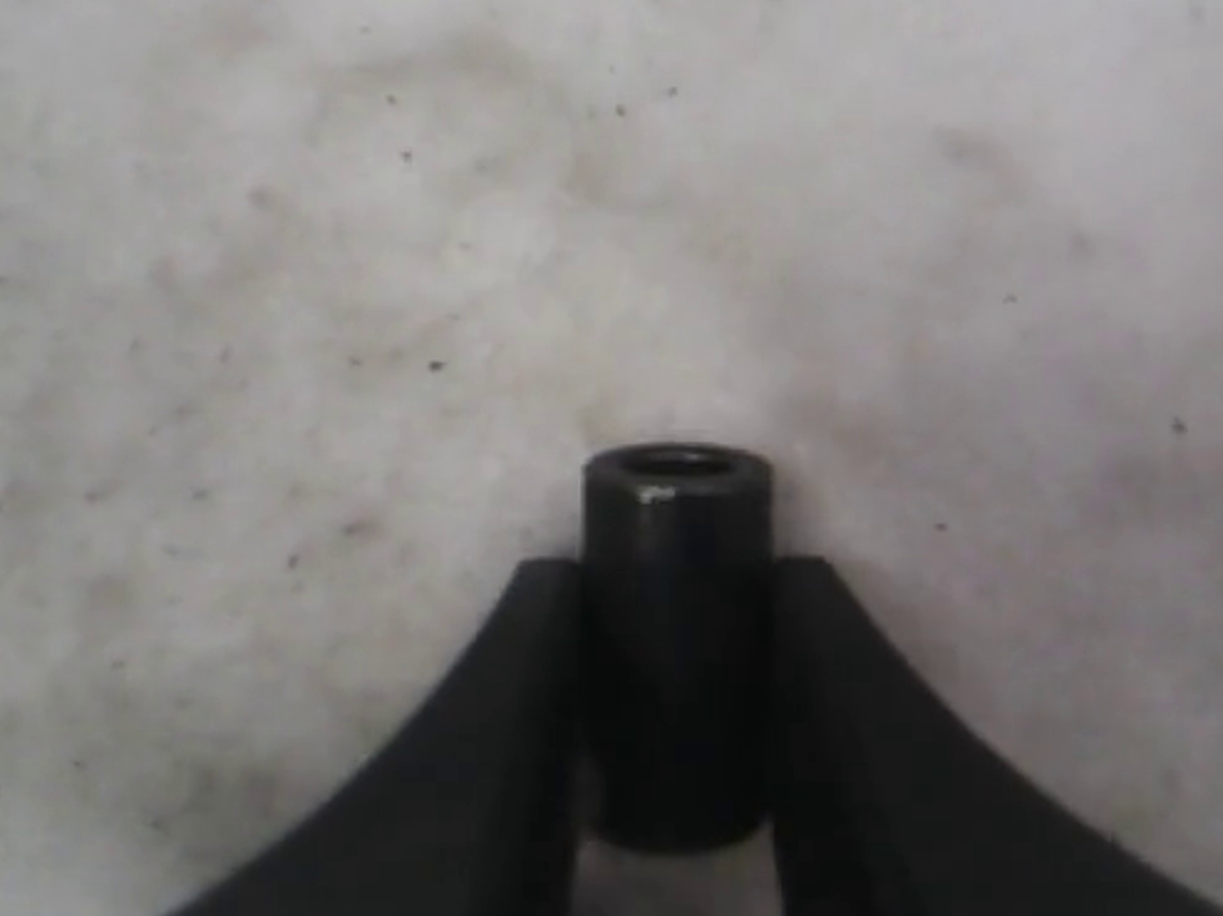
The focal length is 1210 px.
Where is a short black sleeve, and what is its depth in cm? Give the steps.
Pixel: (678, 515)
Opposite edges: (677, 445), (677, 850)
Size in pixels = 850 - 445 = 405 px
Physical size: about 3.5 cm
Depth = focal length * physical size / size in pixels = 1210 * 3.5 / 405 = 10.5 cm
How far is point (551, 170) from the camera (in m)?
0.117
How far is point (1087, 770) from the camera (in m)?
0.123
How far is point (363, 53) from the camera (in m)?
0.116
